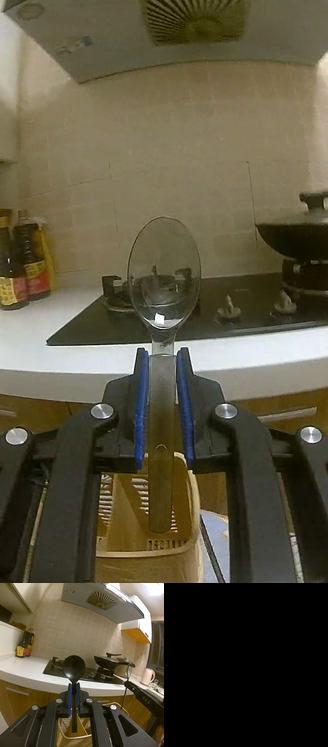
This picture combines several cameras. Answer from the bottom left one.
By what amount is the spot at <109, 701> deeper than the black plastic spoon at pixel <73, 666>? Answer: About 347mm.
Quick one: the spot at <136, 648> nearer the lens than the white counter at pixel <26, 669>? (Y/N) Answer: N.
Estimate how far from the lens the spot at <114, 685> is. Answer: About 516mm.
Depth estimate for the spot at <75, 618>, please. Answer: About 819mm.
